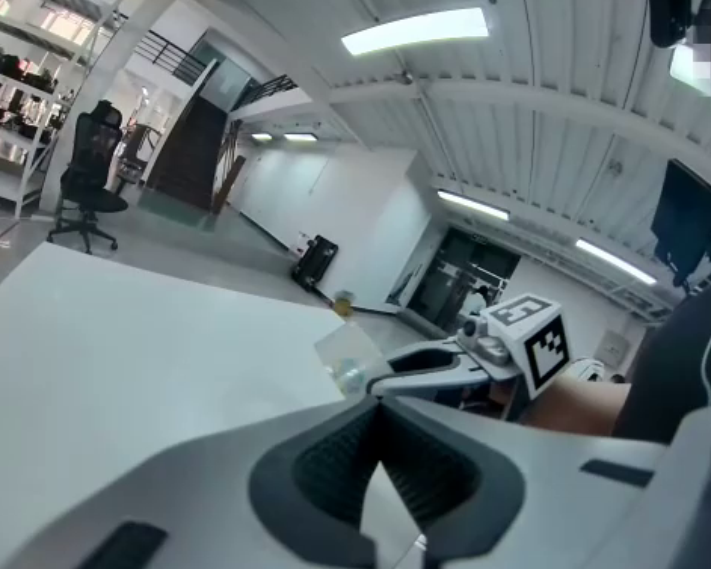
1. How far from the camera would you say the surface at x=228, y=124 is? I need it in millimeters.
roughly 2756 mm
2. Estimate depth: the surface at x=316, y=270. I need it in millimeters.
roughly 2131 mm
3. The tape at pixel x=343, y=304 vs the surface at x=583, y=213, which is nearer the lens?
the surface at x=583, y=213
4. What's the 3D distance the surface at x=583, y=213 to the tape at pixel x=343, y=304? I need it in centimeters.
roughly 200.9 cm
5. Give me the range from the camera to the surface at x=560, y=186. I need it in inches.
roughly 41.3 in
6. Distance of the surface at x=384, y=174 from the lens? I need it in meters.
roughly 1.904 m
